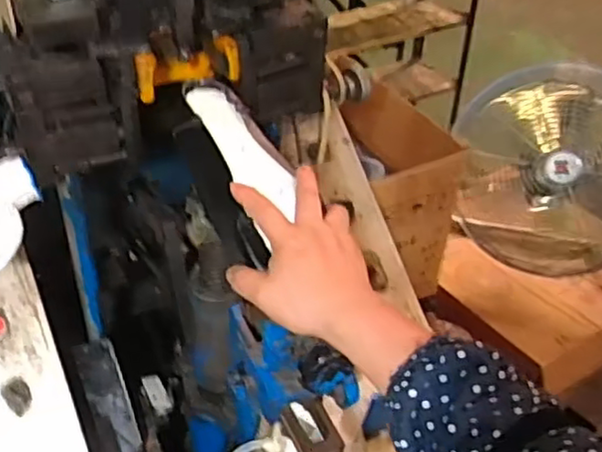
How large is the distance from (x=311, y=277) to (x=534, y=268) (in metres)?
1.29

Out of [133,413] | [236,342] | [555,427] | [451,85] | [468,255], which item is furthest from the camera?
[451,85]

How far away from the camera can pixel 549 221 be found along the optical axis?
1730mm

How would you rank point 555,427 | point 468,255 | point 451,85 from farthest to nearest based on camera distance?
point 451,85, point 468,255, point 555,427

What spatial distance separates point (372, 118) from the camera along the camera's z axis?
1.66m

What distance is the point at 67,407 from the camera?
2.773 feet

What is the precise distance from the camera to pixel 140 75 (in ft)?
2.26

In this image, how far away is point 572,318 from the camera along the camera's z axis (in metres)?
1.69

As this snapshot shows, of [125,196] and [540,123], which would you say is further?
[540,123]

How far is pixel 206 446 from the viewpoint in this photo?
1.07 m

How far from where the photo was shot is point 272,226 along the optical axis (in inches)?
22.56

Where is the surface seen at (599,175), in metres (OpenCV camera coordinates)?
(0.798, -0.136, 1.887)

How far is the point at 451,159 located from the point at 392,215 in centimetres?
15.4

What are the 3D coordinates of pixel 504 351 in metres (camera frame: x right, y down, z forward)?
(0.486, 0.299, 1.681)

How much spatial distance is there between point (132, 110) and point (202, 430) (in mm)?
530

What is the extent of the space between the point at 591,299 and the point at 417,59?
3.229ft

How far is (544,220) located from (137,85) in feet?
4.25

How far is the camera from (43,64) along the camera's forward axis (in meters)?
0.67

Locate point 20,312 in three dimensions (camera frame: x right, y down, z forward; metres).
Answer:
(-0.360, 0.112, 0.849)

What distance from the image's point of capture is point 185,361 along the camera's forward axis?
1.05 m

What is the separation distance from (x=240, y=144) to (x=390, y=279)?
1.611 ft

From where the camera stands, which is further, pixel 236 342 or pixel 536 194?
pixel 536 194

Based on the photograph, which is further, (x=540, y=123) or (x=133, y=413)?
(x=540, y=123)
